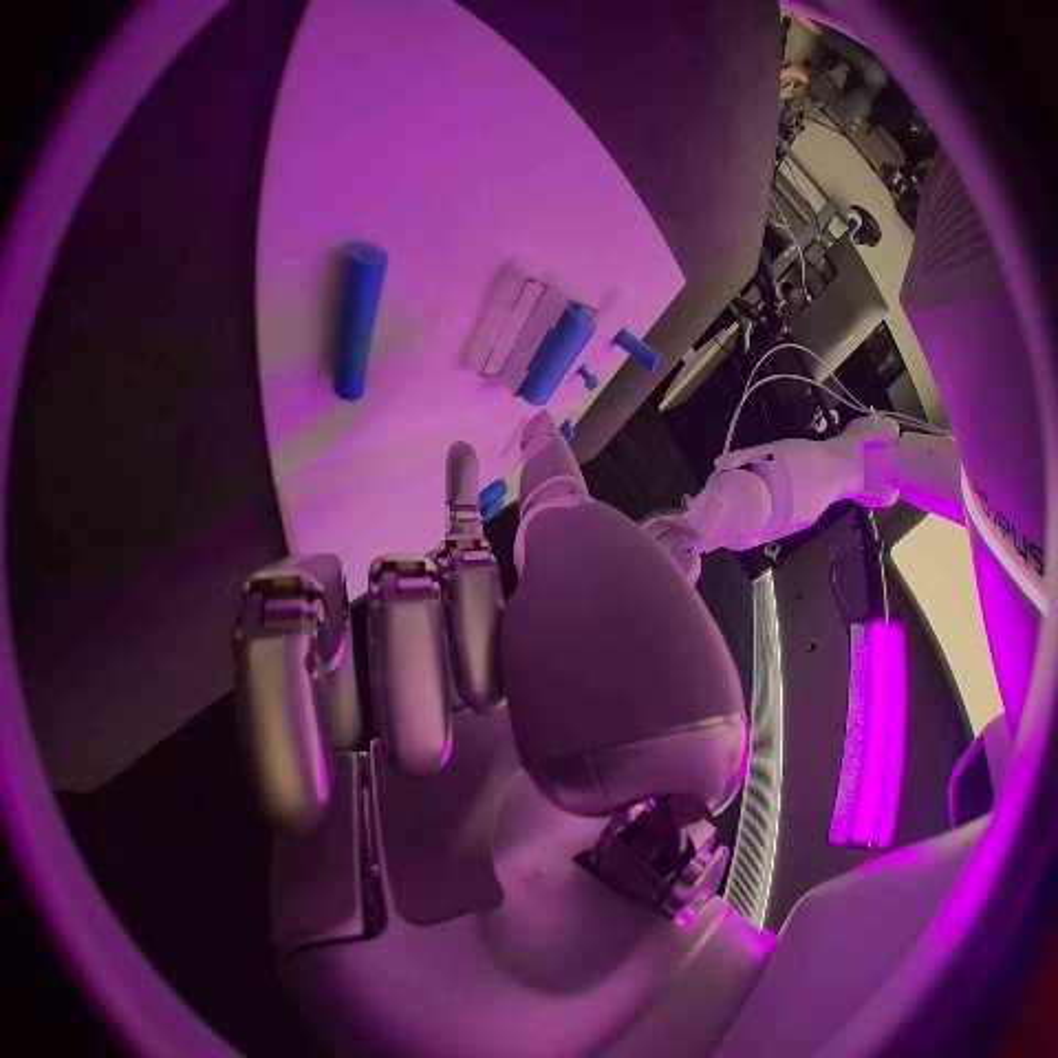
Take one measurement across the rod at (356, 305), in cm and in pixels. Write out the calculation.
True size ≈ 4.8 cm
Edge pixels: (340, 397), (368, 243)
Size in pixels = √((368 − 340)² + (397 − 243)²) = 157 px
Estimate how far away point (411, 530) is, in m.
0.282
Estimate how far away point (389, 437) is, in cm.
16.4
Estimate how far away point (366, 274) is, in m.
0.071
